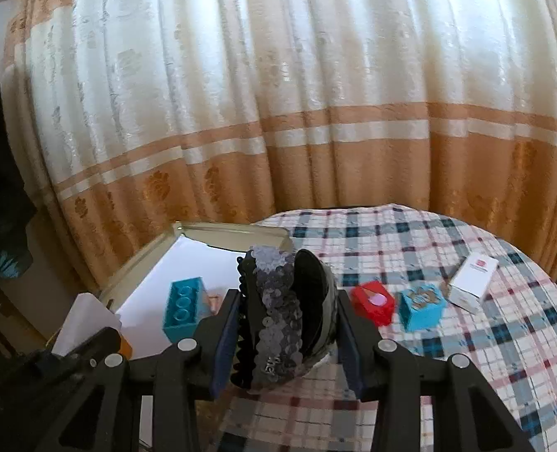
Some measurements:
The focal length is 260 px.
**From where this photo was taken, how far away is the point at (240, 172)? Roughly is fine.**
56 cm

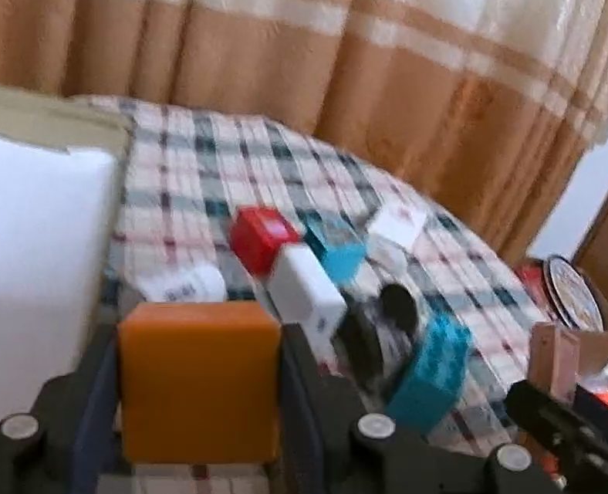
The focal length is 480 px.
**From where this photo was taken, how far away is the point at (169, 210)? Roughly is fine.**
35 cm

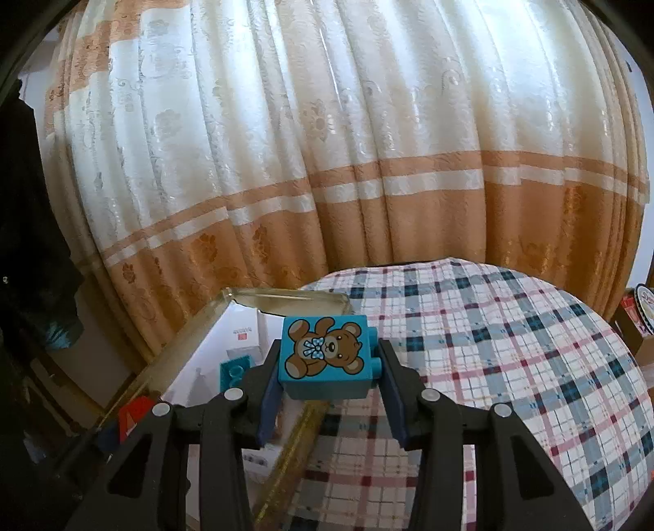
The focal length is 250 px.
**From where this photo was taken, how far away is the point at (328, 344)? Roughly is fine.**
10 cm

